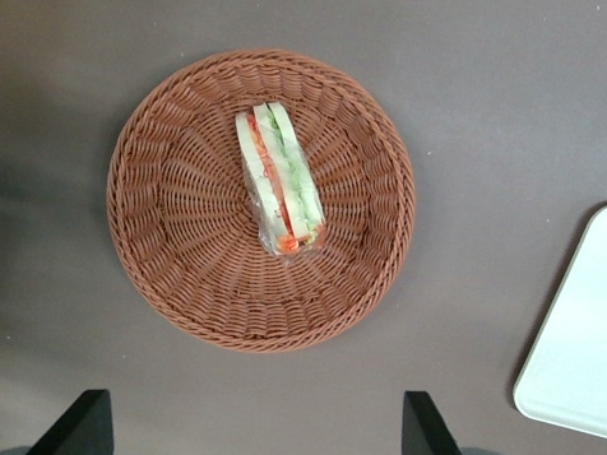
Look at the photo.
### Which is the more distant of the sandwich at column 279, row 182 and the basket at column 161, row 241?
The basket.

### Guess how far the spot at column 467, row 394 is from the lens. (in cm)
~57.6 cm.

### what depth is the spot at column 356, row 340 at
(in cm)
~56.2 cm.

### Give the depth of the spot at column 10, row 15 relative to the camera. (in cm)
~48.5 cm.

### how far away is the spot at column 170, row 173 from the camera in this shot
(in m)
~0.509 m.

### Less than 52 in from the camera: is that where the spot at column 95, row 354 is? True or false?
True.

